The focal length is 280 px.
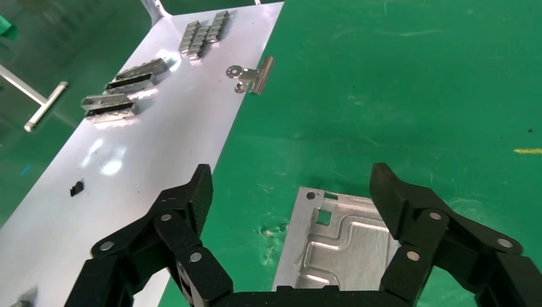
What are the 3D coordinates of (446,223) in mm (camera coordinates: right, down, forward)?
(66, 25, 105)

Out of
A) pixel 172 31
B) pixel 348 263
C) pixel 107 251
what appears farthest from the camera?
pixel 172 31

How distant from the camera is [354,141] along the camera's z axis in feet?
1.033

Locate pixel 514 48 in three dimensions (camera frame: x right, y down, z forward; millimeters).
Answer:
(290, -129, 329)

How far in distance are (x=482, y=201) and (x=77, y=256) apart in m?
0.611

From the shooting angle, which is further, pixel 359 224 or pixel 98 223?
pixel 98 223

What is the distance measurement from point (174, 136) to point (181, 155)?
58 mm

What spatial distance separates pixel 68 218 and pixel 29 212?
11.3cm

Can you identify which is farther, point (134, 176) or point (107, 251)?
point (134, 176)

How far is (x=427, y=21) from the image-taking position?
1.287 feet

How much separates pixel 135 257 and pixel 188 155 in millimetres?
473

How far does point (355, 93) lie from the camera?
35.2 centimetres

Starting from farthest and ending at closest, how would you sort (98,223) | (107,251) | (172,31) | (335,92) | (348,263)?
(172,31), (98,223), (335,92), (348,263), (107,251)

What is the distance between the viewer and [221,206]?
1.038ft

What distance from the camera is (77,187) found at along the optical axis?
0.585 m

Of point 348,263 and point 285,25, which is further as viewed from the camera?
point 285,25

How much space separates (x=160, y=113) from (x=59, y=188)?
269 mm

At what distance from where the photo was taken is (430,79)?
1.100ft

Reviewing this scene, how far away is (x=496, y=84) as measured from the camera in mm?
309

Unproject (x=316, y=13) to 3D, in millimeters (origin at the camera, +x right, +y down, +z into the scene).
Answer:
(75, -242, 467)

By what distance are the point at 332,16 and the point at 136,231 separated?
45.7cm

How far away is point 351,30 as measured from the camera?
0.422 metres

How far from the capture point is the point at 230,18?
786 millimetres
